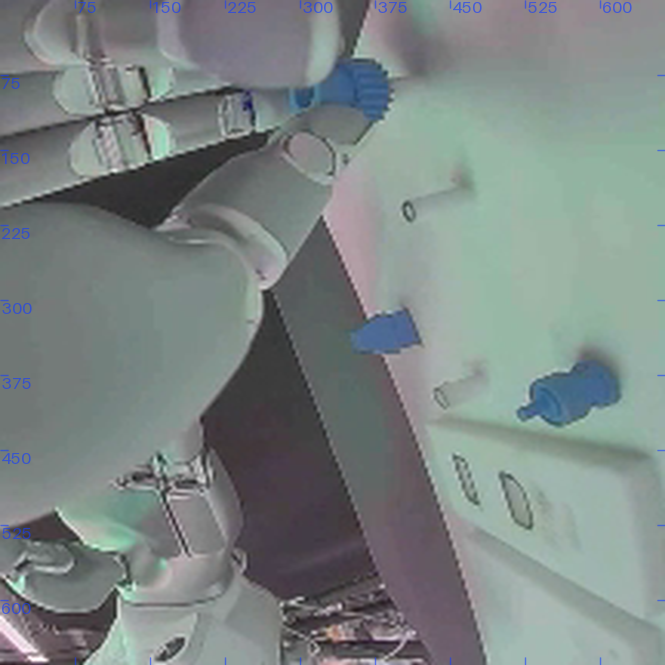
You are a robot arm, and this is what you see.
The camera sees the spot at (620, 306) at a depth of 99 millimetres.
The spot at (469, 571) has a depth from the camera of 249 millimetres.
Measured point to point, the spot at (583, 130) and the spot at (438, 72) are 53 millimetres apart.
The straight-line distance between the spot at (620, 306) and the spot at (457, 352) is 92 millimetres.
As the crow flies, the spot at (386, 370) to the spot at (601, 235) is 196 millimetres.
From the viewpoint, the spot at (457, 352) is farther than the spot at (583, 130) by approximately 105 millimetres.
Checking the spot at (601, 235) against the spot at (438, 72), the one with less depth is the spot at (601, 235).
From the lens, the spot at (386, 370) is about 284 millimetres away.
